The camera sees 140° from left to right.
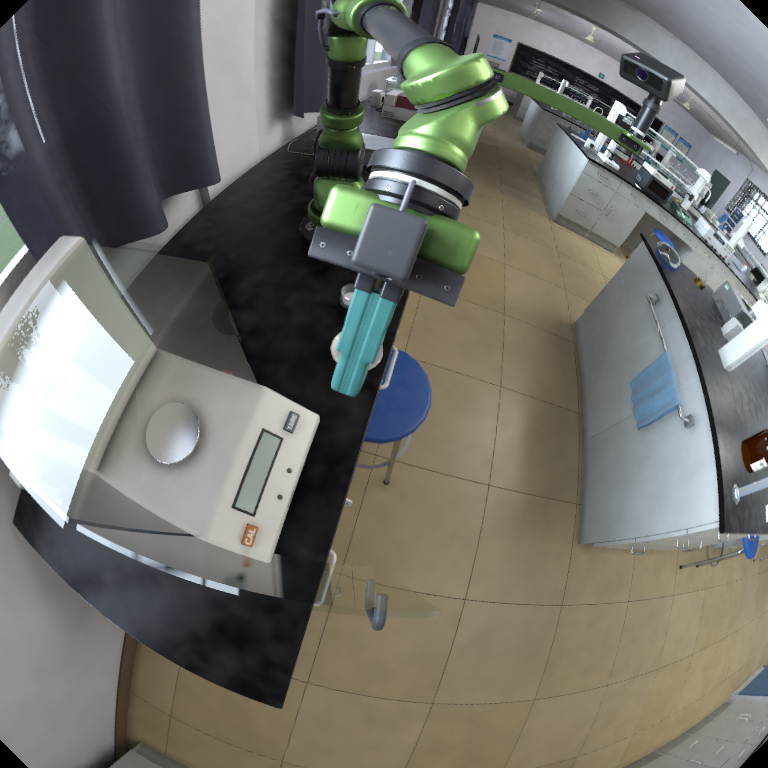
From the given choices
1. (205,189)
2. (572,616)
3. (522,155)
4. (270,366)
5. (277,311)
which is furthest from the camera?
(522,155)

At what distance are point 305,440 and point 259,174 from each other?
0.92 metres

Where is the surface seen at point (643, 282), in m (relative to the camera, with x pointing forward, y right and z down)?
(1.193, 1.354, -0.529)

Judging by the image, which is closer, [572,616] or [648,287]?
[572,616]

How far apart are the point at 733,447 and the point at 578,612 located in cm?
103.3

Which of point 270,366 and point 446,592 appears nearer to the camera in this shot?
point 270,366

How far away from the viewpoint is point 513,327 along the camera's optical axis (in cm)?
176.0

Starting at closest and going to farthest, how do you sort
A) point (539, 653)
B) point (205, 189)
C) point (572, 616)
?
point (205, 189) < point (539, 653) < point (572, 616)

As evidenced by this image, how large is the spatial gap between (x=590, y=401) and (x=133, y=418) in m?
1.92

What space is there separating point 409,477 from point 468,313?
1004 mm

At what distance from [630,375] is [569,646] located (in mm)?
1371

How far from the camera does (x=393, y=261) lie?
0.15 meters

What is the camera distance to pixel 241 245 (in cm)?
65.7

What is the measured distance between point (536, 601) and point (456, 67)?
1.64m

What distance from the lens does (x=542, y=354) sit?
66.97 inches

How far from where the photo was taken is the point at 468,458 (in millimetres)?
1355

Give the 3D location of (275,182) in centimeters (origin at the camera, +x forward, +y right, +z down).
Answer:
(81.0, -34.1, -63.3)

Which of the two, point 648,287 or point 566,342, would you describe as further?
point 566,342

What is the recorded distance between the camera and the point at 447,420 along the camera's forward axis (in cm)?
142.7

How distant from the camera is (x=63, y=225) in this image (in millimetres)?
250

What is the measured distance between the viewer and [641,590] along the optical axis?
3.575ft

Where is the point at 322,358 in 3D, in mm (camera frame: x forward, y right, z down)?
(545, -108, -45)

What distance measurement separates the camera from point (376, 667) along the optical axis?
89.0cm
